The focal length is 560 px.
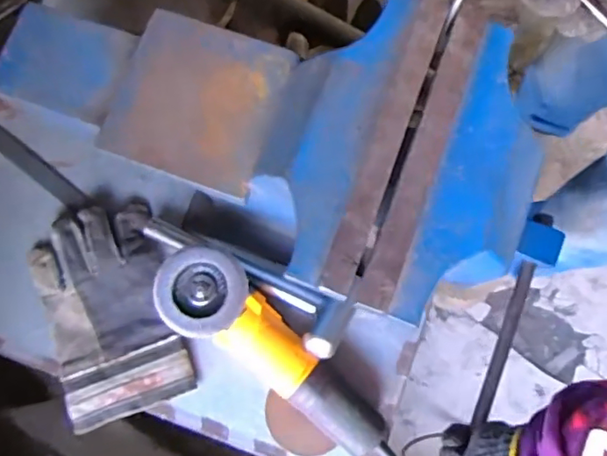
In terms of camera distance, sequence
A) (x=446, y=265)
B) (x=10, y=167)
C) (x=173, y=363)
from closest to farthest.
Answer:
(x=446, y=265) < (x=173, y=363) < (x=10, y=167)

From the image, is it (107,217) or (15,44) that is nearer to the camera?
(15,44)

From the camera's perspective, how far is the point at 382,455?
1.982ft

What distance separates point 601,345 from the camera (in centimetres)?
115.2

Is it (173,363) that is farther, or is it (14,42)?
(173,363)

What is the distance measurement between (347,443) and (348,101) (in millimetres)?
353

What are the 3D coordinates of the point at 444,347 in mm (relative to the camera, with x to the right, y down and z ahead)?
(293, 249, 1172)

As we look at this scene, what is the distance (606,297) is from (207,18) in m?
0.967

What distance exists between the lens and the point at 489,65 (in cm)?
45.5

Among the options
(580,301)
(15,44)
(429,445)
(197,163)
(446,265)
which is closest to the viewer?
(446,265)

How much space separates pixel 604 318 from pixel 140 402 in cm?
96.7

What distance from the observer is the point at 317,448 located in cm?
63.3

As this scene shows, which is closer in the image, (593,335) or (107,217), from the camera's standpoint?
(107,217)

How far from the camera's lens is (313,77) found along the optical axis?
0.460 m

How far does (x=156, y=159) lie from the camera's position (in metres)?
0.500

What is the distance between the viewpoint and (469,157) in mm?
438

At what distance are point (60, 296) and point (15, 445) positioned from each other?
0.886ft

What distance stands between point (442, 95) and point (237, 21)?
384mm

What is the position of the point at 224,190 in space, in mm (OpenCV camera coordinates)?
(-69, -33, 499)

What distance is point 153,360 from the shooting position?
642 mm

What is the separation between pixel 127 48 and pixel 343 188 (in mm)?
275

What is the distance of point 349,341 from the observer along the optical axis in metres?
0.625

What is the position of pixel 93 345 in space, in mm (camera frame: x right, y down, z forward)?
(-242, 136, 650)
